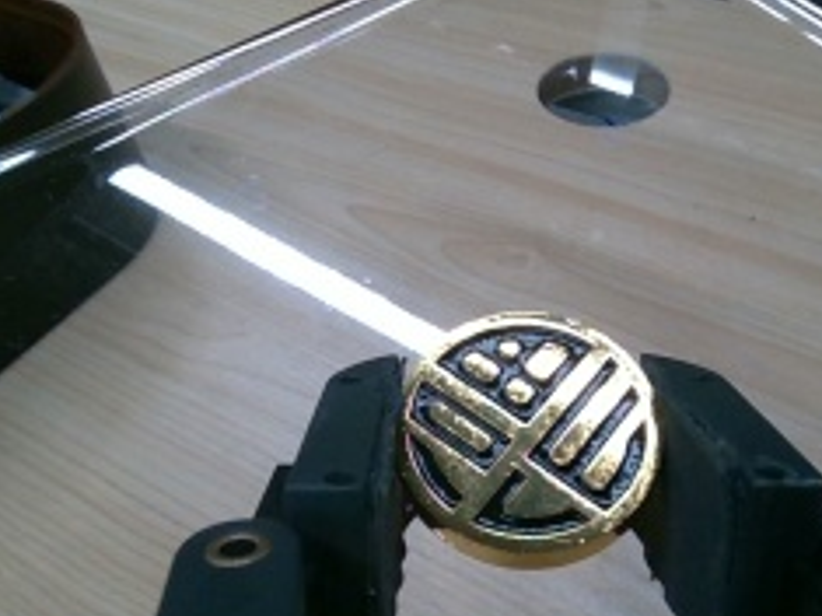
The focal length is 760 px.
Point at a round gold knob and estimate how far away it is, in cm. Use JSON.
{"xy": [529, 442], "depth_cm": 8.9}
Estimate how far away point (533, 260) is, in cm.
23.7
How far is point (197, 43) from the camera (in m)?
0.341
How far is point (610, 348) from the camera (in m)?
0.094
